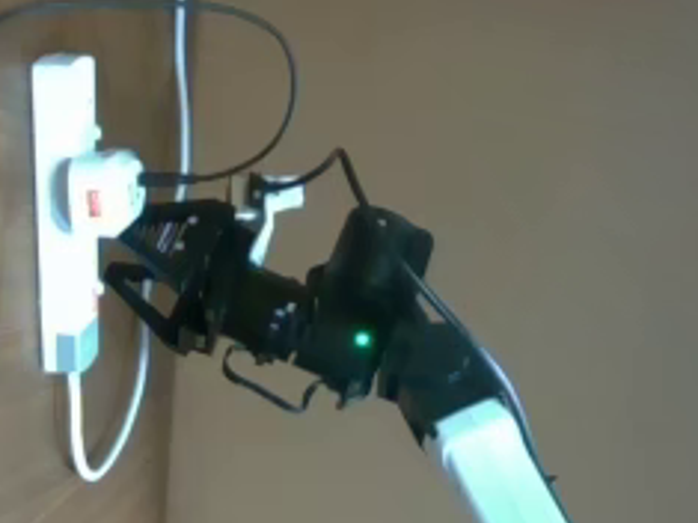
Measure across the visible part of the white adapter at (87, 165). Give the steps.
Physical span ≈ 20.3 cm
Opposite edges: (83, 56), (96, 353)
Span in the image = √((96 − 83)² + (353 − 56)²) = 297 px
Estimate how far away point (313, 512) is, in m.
1.039
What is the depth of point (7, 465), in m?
0.588
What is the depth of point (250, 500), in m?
1.045
